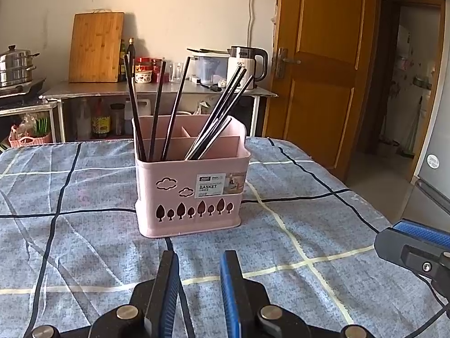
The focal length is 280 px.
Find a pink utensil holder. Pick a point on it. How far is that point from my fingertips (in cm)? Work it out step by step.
Where the fingertips would meet: at (201, 259), depth: about 13.1 cm
Pink utensil holder: at (183, 197), depth: about 36.0 cm
Forward = object depth - fingertip depth = 36.0 - 13.1 = 22.9 cm
Right of the fingertips: about -2.3 cm
Down from the fingertips: about -2.1 cm
Total distance = sqrt(forward^2 + right^2 + down^2) = sqrt(22.9^2 + (-2.3)^2 + (-2.1)^2) = 23.1 cm
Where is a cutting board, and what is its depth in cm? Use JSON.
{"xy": [96, 31], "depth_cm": 137.7}
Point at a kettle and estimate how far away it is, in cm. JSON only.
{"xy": [241, 56], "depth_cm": 129.4}
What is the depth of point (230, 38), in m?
1.63
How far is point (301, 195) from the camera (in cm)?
49.0
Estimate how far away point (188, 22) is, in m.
1.53
